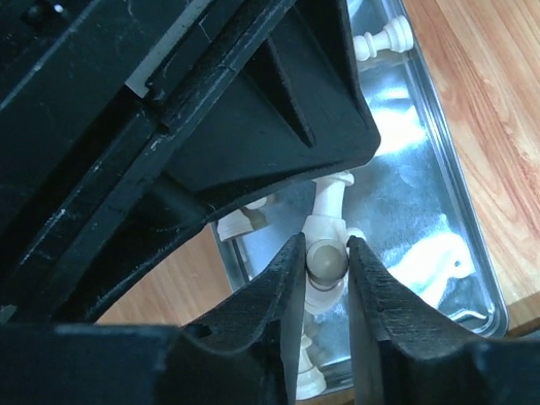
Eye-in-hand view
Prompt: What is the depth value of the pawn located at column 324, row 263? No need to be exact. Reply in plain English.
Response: That's 14cm.

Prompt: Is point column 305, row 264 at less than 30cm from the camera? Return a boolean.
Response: True

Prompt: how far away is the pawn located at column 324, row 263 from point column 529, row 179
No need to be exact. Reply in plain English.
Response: Looks like 12cm.

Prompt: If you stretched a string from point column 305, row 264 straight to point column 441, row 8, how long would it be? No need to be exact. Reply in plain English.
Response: Around 15cm, point to point.

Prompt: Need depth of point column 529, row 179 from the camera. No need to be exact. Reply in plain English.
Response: It's about 19cm away.

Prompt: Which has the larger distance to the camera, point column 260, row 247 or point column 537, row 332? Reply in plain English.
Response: Point column 260, row 247 is farther.

